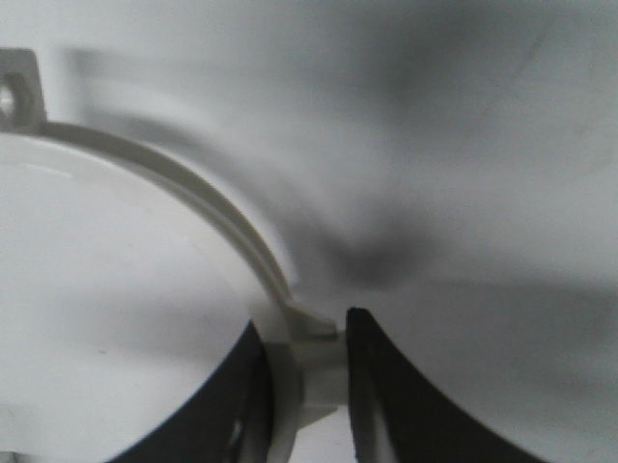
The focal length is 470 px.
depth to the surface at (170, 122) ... 12.1 centimetres
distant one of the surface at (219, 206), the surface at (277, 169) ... the surface at (277, 169)
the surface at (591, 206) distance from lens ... 12.7 centimetres
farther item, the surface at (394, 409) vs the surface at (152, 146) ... the surface at (152, 146)
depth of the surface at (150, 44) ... 11.6 centimetres
